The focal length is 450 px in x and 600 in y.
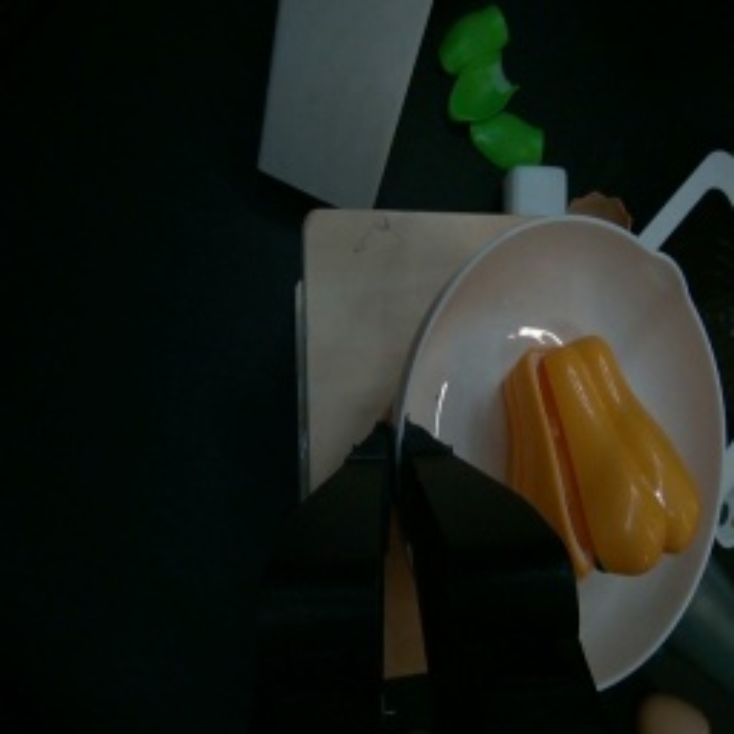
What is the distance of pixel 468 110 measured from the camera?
0.306 meters

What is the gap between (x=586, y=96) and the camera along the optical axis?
0.331 m

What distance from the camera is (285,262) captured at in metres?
0.296

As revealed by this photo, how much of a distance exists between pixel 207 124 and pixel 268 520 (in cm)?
19.7

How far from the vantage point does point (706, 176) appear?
1.064ft

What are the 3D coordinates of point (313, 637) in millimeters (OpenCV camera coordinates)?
(-9, 31, 70)

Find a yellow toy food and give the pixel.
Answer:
(603, 483)

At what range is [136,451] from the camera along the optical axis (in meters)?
0.275

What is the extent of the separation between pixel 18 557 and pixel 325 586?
0.278m

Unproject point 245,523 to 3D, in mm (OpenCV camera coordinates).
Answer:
(-78, 73, 284)

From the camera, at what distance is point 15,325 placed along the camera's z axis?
26.5cm

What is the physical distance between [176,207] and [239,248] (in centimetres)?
4.4

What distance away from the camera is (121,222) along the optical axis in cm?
28.1

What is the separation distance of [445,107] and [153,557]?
29.4 centimetres

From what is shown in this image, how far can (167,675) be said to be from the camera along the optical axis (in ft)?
0.886
